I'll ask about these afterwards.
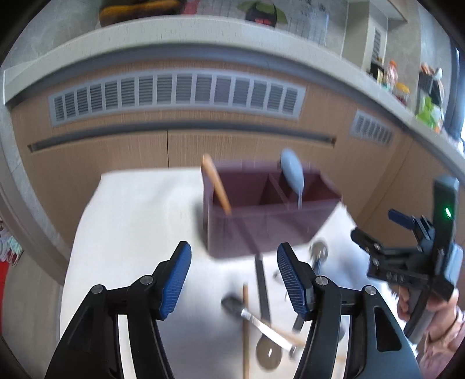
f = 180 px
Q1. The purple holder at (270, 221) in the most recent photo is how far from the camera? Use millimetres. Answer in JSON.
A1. {"result_mm": 201}

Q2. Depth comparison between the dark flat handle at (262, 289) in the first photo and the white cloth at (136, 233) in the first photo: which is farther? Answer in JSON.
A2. {"result": "white cloth"}

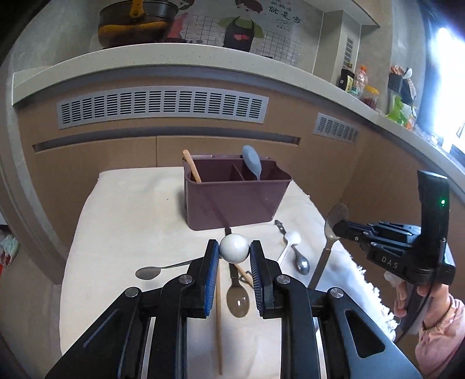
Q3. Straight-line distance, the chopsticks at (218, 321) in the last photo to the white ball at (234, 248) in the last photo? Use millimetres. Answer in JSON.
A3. {"result_mm": 154}

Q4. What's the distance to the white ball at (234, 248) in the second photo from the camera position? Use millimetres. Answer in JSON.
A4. {"result_mm": 112}

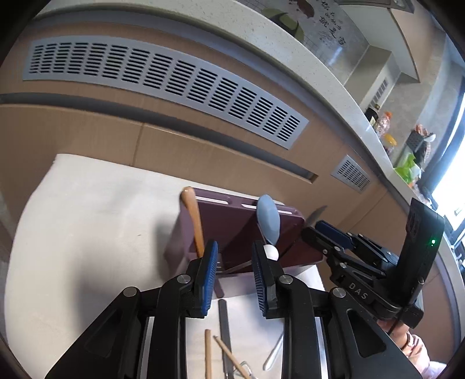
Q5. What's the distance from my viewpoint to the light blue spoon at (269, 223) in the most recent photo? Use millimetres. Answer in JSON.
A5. {"result_mm": 207}

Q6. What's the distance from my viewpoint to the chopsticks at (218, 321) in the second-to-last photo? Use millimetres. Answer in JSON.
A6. {"result_mm": 194}

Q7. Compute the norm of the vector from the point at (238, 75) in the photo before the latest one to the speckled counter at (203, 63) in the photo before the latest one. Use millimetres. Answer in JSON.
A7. {"result_mm": 100}

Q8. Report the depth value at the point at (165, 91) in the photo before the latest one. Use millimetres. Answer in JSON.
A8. {"result_mm": 350}

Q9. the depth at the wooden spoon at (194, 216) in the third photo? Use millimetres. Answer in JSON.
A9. {"result_mm": 162}

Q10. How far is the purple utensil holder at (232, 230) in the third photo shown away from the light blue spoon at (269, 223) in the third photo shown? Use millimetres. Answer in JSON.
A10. {"result_mm": 46}

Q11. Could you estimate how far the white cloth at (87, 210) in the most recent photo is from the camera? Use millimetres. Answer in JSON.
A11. {"result_mm": 193}

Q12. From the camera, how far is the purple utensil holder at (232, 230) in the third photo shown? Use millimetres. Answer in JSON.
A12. {"result_mm": 221}

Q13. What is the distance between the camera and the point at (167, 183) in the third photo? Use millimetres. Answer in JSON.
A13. {"result_mm": 321}

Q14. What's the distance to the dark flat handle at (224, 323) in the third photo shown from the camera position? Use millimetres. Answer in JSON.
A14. {"result_mm": 188}

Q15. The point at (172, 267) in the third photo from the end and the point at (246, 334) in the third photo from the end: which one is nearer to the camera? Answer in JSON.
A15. {"result": "point at (172, 267) in the third photo from the end"}

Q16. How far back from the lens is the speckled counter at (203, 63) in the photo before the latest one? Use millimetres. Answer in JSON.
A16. {"result_mm": 315}

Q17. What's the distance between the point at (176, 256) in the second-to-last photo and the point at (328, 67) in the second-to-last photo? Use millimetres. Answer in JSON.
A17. {"result_mm": 1227}

